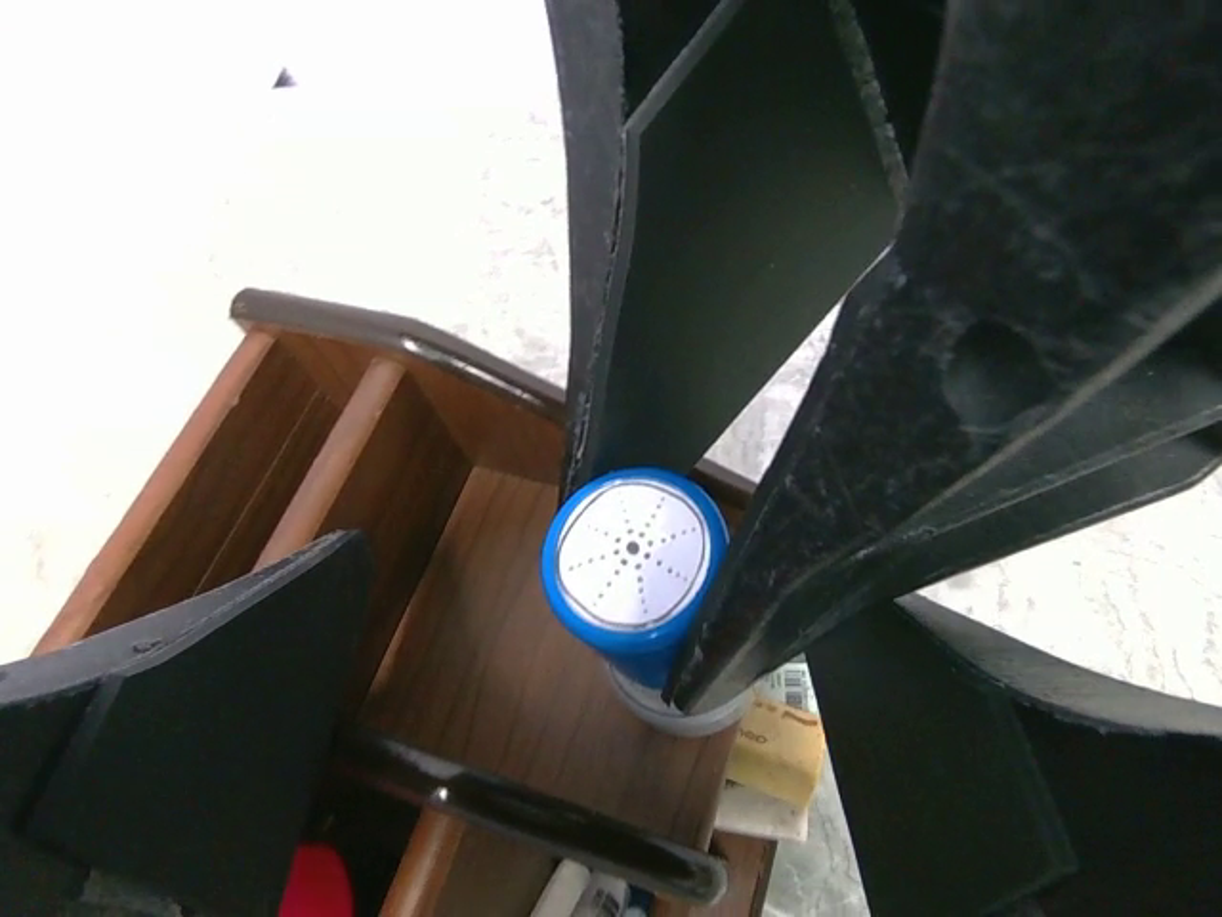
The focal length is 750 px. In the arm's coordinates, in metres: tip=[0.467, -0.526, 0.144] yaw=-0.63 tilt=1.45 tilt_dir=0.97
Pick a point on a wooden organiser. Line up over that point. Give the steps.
Wooden organiser: at (346, 419)
Going straight down, the gripper lands at: (660, 700)
Error right in the image ~ -0.044 m
Error up in the image ~ 0.023 m
Image right, in the arm's axes = (cos(yaw), sin(yaw)) = (cos(-0.63), sin(-0.63)) = (0.808, -0.589)
Image up, in the arm's axes = (-sin(yaw), cos(yaw)) = (0.589, 0.808)
Move = error right * image right + error up * image up = -0.044 * (0.808, -0.589) + 0.023 * (0.589, 0.808) = (-0.022, 0.044) m
New position = tip + move = (0.467, -0.526) + (-0.022, 0.044) = (0.445, -0.482) m
Distance to move = sqrt((-0.022)**2 + 0.044**2) = 0.049 m
Lined up before the move (within 0.02 m)? 0.049 >= 0.02, so no
